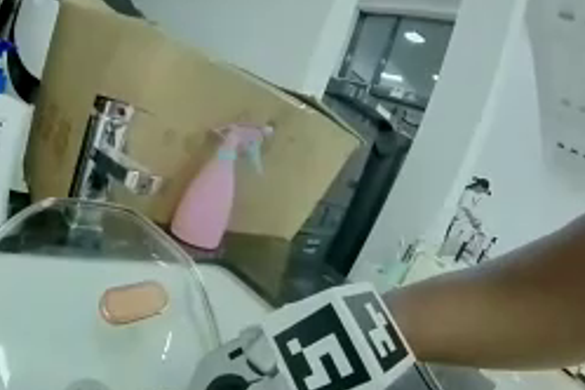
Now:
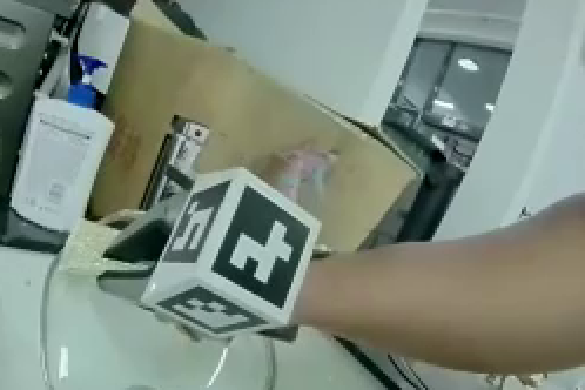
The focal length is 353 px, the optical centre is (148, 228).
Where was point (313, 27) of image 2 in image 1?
[252, 2]
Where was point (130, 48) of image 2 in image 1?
[60, 30]
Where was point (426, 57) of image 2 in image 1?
[372, 31]
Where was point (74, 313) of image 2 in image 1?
[4, 312]
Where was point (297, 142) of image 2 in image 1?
[231, 115]
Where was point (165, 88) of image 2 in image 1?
[90, 68]
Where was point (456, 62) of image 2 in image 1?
[403, 35]
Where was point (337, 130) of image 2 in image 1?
[274, 102]
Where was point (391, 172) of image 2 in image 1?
[334, 142]
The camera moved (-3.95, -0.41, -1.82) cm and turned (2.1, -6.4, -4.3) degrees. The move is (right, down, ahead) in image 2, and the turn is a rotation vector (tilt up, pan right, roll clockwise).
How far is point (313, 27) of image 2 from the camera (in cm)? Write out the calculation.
In image 1: (252, 2)
Lens distortion: too large to triangulate
Depth by eye ≈ 105.7 cm
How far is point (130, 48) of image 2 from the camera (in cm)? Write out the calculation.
In image 1: (60, 30)
Lens distortion: too large to triangulate
Depth by eye ≈ 75.7 cm
